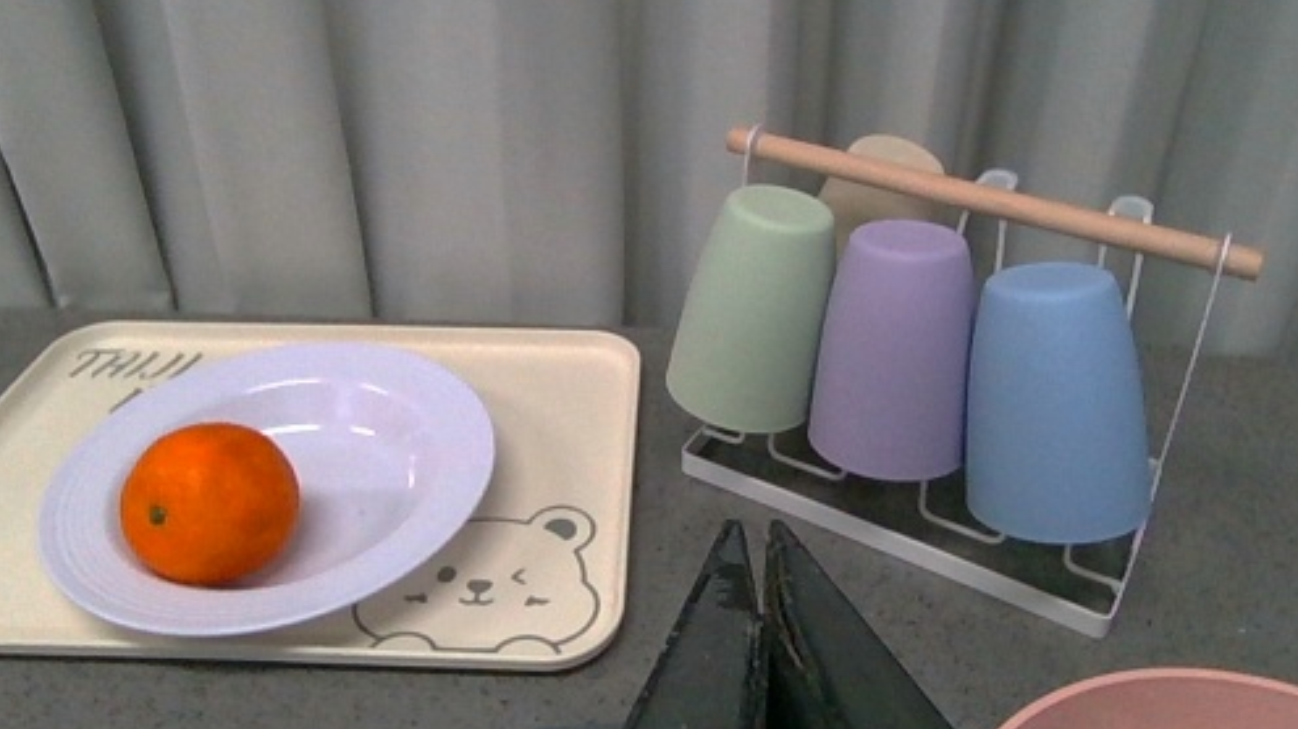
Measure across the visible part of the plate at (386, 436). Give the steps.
True size: about 21.7 cm
Opposite edges: (41, 545), (491, 433)
Size in the image = sqrt((491 - 41)^2 + (545 - 433)^2) = 464 px
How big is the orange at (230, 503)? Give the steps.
True size: about 7.6 cm
Opposite edges: (121, 503), (297, 503)
Size in the image = 297 - 121 = 176 px
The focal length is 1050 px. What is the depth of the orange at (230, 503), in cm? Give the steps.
Distance from the camera = focal length * true size / size in the image = 1050 * 7.6 / 176 = 45.3 cm
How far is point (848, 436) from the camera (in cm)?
48.7
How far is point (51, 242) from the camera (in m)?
0.70
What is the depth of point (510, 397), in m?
0.64
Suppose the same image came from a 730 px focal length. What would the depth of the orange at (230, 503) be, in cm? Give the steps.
Distance from the camera = focal length * true size / size in the image = 730 * 7.6 / 176 = 31.5 cm
